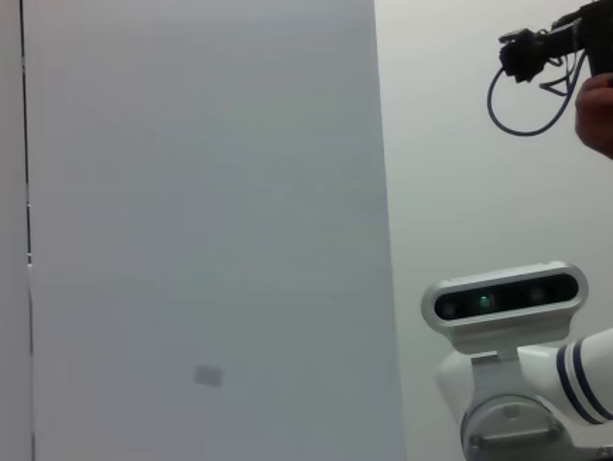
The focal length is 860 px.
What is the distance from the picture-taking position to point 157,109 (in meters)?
0.92

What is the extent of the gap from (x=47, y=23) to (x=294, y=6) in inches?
10.56

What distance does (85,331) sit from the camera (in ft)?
2.91

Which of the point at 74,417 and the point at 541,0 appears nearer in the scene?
the point at 74,417

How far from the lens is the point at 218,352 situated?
89.1 cm

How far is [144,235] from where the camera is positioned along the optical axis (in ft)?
2.96

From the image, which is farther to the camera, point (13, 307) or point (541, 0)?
point (541, 0)

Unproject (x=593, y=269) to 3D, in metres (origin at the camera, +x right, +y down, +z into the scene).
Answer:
(0.535, 0.074, 1.669)

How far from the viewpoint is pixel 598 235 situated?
167.6 cm

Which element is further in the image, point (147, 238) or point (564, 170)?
point (564, 170)

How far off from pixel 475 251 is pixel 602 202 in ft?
0.82

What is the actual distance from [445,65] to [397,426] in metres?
1.02

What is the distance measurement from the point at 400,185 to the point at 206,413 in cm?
91.8

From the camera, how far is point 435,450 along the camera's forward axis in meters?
1.67

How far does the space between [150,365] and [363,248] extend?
255mm

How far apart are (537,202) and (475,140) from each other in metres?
0.17

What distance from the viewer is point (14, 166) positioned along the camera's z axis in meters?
0.88

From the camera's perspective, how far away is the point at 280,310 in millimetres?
896

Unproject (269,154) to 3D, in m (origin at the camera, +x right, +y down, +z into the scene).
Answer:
(-0.040, -0.080, 0.914)

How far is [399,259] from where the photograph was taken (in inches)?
66.67

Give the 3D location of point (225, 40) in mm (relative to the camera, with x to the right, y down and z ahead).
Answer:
(-87, -204, 928)
